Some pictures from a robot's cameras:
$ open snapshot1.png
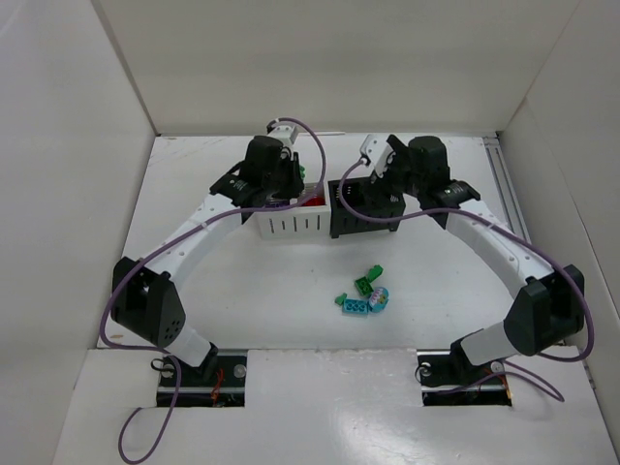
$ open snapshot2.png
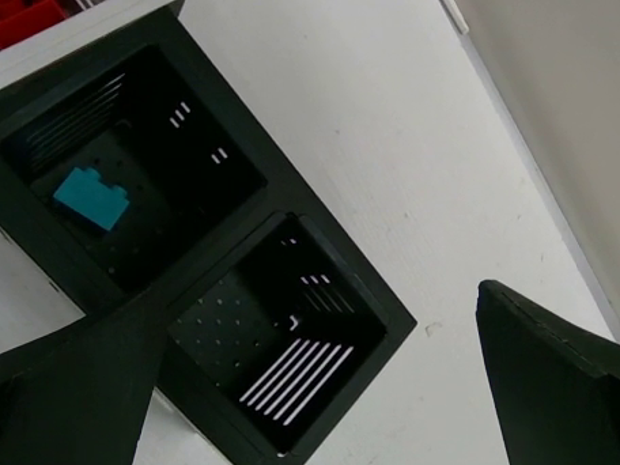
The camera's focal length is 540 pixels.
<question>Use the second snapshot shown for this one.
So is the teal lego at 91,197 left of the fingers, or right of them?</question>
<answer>Left</answer>
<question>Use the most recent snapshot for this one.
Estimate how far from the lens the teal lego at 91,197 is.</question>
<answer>Approximately 27.0 centimetres</answer>
